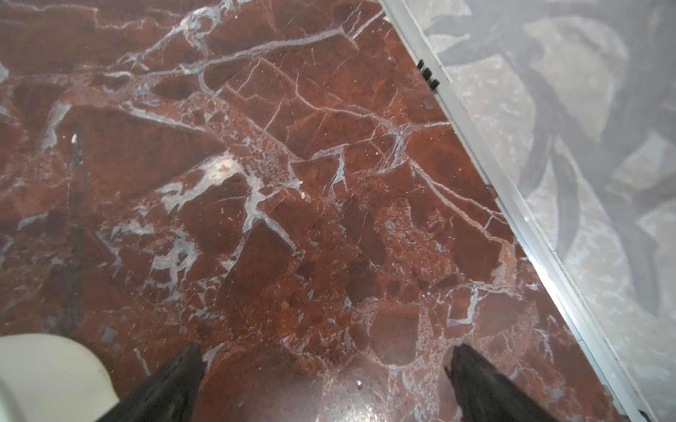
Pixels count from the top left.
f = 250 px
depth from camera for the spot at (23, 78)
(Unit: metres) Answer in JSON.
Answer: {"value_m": 0.146}
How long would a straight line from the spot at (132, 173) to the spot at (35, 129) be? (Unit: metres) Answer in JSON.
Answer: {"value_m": 0.062}
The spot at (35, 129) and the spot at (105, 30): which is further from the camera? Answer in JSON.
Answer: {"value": "spot at (105, 30)"}
